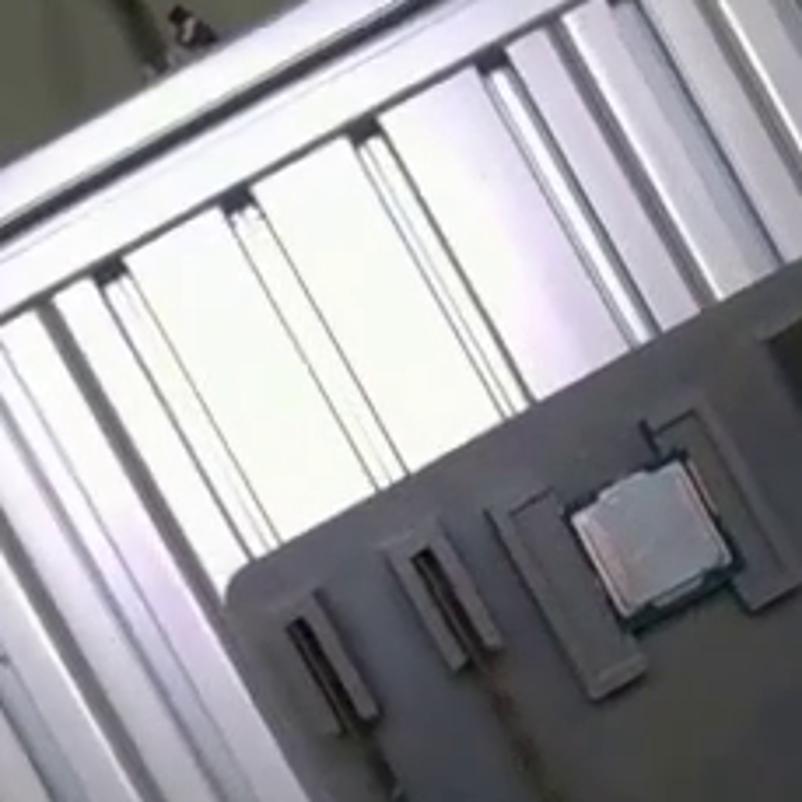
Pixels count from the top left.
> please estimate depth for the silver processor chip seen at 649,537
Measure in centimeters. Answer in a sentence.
Relative to the camera, the silver processor chip seen at 649,537 sits at a depth of 35.7 cm.
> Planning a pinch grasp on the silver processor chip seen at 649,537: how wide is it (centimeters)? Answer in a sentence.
A gripper closing on the silver processor chip seen at 649,537 needs an opening of about 3.3 cm.
